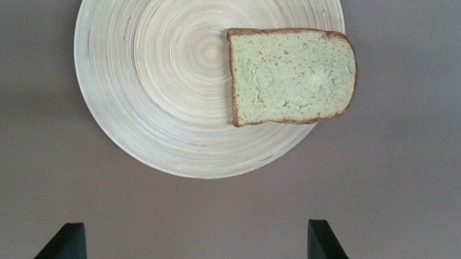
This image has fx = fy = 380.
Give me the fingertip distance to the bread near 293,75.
About 11.5 inches.
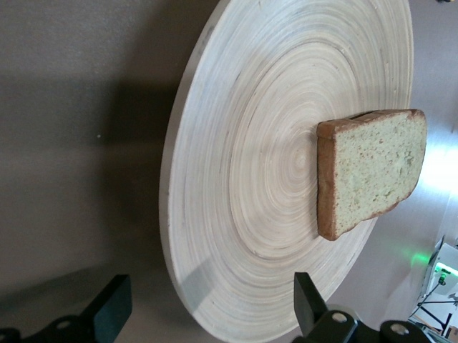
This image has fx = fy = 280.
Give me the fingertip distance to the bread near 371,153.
About 7.6 inches.
